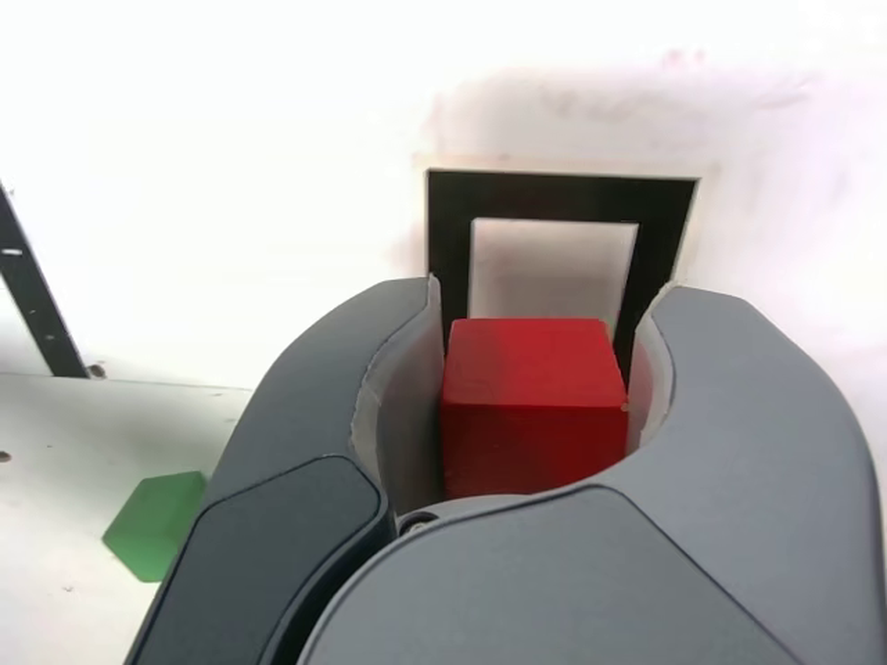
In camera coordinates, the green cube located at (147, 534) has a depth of 27 centimetres.
